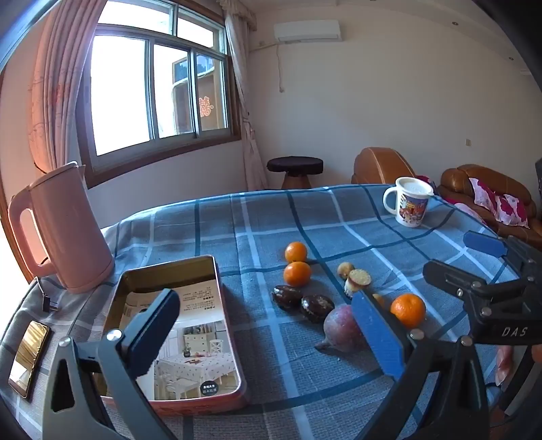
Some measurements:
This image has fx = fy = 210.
Please report how much more distance separates the camera from the point at (287, 167) than from the point at (378, 315). In metres, please. Round it. Tell me briefly. Answer: 1.93 metres farther.
I need to know which is nearer the camera, the point at (369, 375) or the point at (351, 97). Answer in a sentence. Answer: Pretty sure it's the point at (369, 375).
How far is the point at (143, 89) to the point at (268, 140) (metres)? Round it. Answer in a sentence. Answer: It's about 1.69 metres.
Looking at this photo, is the point at (443, 226) or the point at (268, 140) farther from where the picture was taken? Answer in a sentence. Answer: The point at (268, 140) sits farther back.
I'd like the distance from the camera to the point at (143, 89). In metres, please. Round it. Tell me briefly. Answer: Estimated at 1.02 metres.
